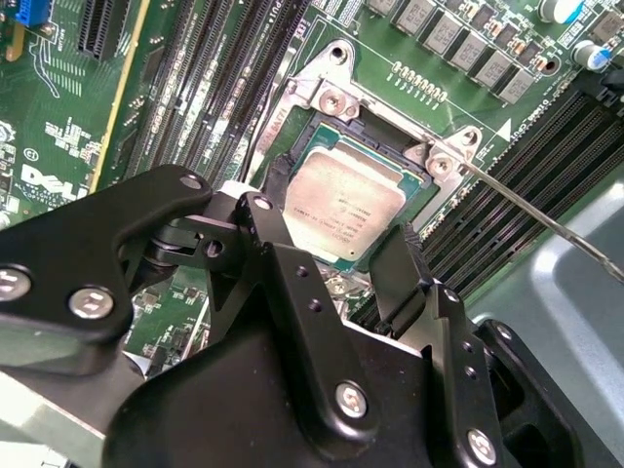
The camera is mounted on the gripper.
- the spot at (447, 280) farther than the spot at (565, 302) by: 1.0 inches
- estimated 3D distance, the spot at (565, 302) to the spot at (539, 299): 0.4 inches
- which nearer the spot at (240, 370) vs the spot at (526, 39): The spot at (240, 370)
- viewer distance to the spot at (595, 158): 5.6 inches
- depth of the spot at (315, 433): 2.4 inches
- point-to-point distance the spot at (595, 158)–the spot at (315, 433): 5.7 inches
